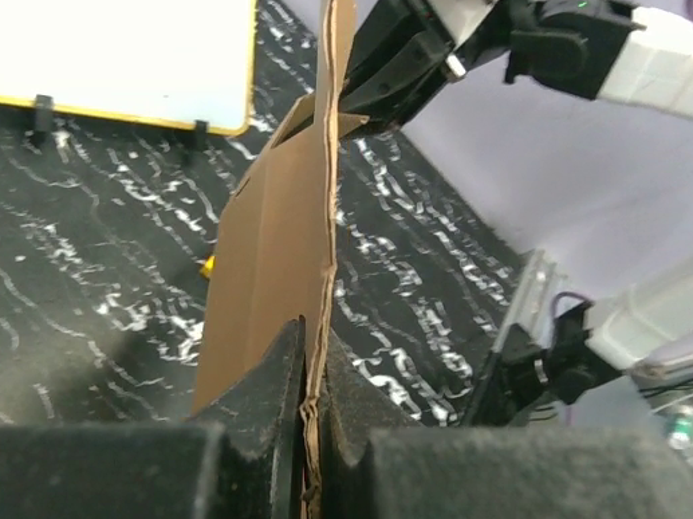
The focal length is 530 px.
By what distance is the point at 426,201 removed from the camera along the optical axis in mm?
766

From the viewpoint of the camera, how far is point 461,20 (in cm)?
34.7

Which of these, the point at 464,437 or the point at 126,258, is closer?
the point at 464,437

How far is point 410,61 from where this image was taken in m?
0.357

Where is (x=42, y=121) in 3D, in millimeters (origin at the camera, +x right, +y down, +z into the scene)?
(-257, -117, 429)

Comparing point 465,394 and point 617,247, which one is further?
point 617,247

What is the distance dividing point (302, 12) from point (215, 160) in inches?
14.69

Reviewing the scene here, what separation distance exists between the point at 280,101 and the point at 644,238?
56.9 cm

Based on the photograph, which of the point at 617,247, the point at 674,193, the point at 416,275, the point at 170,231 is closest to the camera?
the point at 170,231

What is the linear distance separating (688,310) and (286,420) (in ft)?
1.813

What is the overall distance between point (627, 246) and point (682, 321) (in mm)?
321

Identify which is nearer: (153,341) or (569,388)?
(153,341)

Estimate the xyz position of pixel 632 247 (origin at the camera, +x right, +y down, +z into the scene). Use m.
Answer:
(0.433, -0.018, 0.819)

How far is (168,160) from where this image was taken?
52.8cm

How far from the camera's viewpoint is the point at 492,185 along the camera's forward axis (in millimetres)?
860

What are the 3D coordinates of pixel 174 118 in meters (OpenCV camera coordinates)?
(-0.172, -0.141, 0.519)

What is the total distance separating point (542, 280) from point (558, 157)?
7.60 inches

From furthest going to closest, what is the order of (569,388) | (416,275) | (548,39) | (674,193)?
1. (674,193)
2. (416,275)
3. (569,388)
4. (548,39)

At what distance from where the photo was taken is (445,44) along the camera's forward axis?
353mm

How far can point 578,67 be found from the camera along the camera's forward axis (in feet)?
1.292

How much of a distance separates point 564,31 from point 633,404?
2.209 ft

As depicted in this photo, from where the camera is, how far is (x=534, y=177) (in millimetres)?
828

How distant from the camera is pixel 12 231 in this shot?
0.404 m
